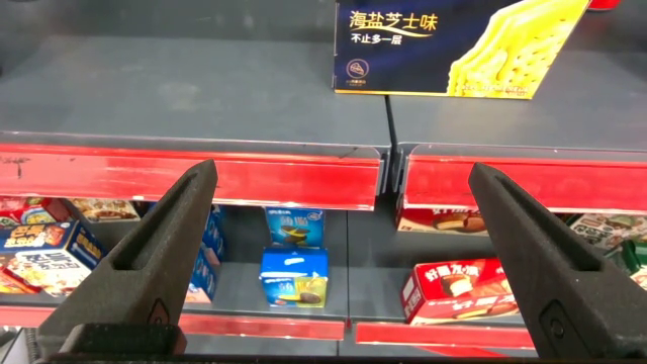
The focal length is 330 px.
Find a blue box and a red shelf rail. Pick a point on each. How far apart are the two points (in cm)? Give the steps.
Blue box: at (293, 267), depth ≈ 47.0 cm
Red shelf rail: at (55, 171), depth ≈ 23.9 cm
Difference across the image ≈ 20.4 cm
Depth difference = 47.0 - 23.9 = 23.1 cm
Straight-line distance = √(difference across the image² + depth difference²) = √(20.4² + 23.1²) = 30.8 cm
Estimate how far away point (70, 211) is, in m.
0.622
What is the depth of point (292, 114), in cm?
25.3
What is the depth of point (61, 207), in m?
0.597
